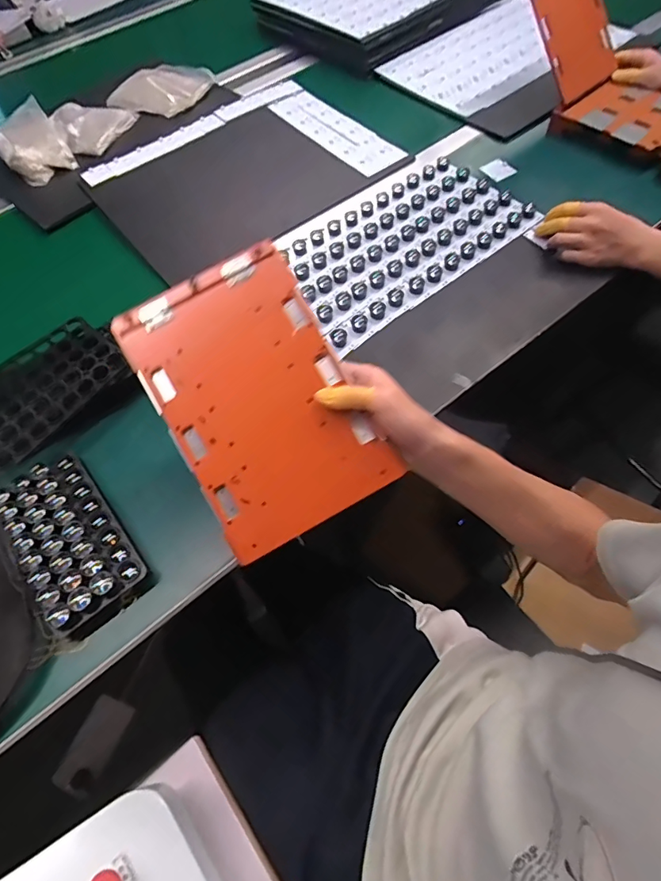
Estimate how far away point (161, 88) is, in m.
0.96
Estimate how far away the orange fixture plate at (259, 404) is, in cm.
43.0
